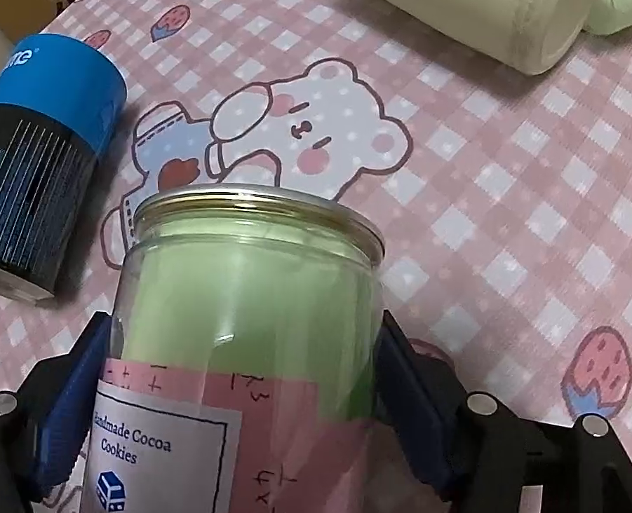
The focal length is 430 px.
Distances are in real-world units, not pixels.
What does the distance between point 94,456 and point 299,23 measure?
20.6cm

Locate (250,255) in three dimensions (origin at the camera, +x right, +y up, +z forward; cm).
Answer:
(-1.2, 0.0, 8.2)

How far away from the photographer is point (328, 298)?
8.7 centimetres

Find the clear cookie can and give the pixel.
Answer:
(241, 351)

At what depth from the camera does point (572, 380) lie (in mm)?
117

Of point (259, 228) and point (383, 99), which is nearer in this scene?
point (259, 228)

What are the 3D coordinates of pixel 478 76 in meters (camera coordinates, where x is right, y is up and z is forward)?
(0.071, 0.073, 0.161)

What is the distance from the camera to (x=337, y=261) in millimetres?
91

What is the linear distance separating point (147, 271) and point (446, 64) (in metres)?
0.150

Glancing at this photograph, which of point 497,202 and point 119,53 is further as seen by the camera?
point 119,53

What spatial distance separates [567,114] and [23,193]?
0.709 feet

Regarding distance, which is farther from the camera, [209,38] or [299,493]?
[209,38]

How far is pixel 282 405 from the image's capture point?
76 mm

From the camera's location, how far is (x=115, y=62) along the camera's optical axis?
0.735 ft

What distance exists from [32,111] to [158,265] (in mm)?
112

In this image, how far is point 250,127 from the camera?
0.179 metres

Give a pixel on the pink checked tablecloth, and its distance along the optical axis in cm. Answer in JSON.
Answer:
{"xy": [557, 211], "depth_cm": 13.6}

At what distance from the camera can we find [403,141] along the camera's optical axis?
159mm

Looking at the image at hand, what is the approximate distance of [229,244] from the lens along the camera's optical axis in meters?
0.082
